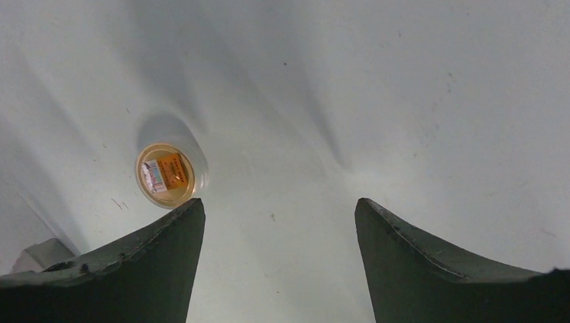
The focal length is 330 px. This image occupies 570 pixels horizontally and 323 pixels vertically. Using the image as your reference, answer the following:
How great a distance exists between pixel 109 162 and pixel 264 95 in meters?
0.11

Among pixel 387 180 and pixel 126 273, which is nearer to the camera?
pixel 126 273

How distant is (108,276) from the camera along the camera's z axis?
0.07 meters

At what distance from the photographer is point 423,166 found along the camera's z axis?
15.5 centimetres

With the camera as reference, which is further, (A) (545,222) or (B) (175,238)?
(A) (545,222)

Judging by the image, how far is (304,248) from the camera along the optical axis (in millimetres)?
183

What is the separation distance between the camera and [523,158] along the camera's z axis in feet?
0.47

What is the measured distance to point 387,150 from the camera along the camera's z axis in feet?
0.52

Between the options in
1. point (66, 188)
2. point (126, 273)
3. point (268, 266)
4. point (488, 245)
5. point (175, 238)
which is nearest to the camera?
point (126, 273)

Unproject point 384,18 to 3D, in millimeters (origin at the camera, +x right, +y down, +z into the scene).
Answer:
(43, -62, 143)

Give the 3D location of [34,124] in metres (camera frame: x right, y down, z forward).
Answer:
(-0.164, -0.024, 0.212)

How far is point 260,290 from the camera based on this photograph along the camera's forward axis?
0.20m

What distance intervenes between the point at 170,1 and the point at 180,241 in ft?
0.41

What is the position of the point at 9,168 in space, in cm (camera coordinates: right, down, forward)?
(-19.5, 0.5, 22.8)

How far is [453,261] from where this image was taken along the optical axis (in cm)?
7.8

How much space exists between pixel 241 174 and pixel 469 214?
0.380 ft

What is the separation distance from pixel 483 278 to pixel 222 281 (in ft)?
0.56

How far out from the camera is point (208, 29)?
165 mm

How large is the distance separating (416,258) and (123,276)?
0.07m

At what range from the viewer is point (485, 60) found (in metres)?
0.14

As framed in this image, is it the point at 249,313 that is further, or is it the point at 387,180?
the point at 249,313

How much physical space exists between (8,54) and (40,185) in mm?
86

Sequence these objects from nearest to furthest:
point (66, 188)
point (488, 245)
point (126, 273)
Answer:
1. point (126, 273)
2. point (488, 245)
3. point (66, 188)
